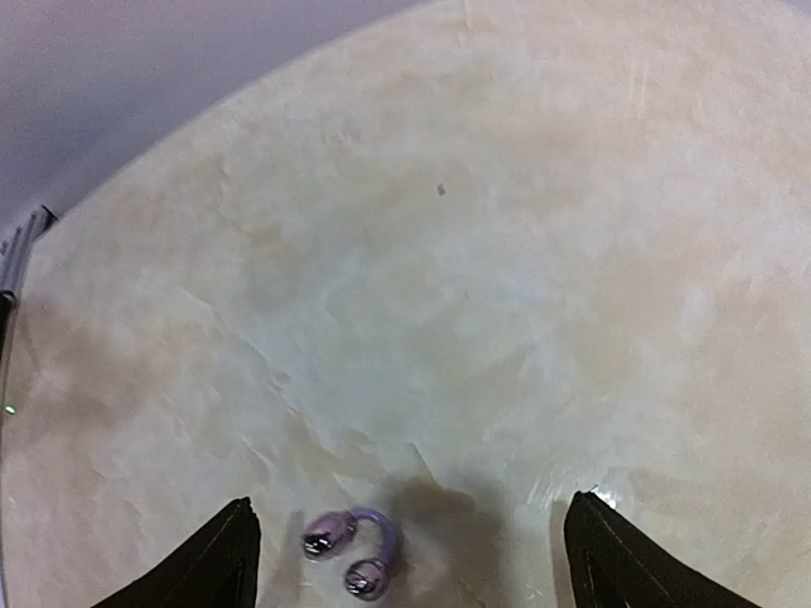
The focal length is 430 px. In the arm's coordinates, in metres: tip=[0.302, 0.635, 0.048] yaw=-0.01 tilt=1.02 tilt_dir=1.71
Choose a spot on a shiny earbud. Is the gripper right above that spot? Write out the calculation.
Shiny earbud: at (331, 532)
Where the gripper would land: (437, 529)
Error right in the image ≈ -0.029 m
Error up in the image ≈ -0.001 m
Image right, in the arm's axes = (cos(yaw), sin(yaw)) = (cos(-0.01), sin(-0.01)) = (1.000, -0.010)
Image up, in the arm's axes = (-sin(yaw), cos(yaw)) = (0.010, 1.000)
Move = error right × image right + error up × image up = -0.029 × (1.000, -0.010) + (-0.001) × (0.010, 1.000) = (-0.029, -0.001) m
Goal = tip + move = (0.302, 0.635) + (-0.029, -0.001) = (0.273, 0.634) m
Distance to move = √((-0.029)² + (-0.001)²) = 0.029 m
Lined up (within 0.02 m)? 0.029 ≥ 0.02, so no
